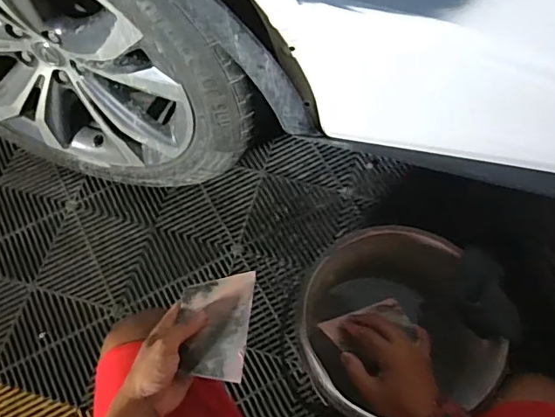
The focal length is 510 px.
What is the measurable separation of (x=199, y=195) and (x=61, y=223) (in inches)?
12.48

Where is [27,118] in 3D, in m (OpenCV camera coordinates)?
(-0.511, -0.183, 1.029)

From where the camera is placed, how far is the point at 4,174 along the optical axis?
119.7 centimetres

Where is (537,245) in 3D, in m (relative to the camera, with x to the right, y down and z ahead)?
(0.489, 0.070, 0.965)

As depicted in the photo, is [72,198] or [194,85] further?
[72,198]

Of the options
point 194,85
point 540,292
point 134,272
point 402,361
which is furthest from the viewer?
point 134,272

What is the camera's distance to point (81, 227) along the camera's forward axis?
1.14m

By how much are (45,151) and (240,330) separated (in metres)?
0.75

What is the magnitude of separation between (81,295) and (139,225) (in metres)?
0.19

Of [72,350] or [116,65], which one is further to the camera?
[72,350]

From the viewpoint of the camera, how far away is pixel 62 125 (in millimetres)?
1034

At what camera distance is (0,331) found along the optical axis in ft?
3.42

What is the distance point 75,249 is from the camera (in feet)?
3.65

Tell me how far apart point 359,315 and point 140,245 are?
0.58 metres

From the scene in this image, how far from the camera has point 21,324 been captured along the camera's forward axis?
41.15 inches

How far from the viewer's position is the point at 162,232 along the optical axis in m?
1.14

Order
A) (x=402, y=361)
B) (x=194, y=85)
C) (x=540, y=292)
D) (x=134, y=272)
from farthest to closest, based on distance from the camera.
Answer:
(x=134, y=272) > (x=540, y=292) > (x=194, y=85) > (x=402, y=361)

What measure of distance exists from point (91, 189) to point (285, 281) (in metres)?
0.51

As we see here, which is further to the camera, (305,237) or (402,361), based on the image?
(305,237)

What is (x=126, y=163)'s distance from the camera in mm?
1066

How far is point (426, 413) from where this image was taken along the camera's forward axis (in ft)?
2.00

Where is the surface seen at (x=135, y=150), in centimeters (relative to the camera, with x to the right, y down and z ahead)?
(-28.1, -11.3, 100.0)

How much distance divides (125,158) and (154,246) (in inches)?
7.96
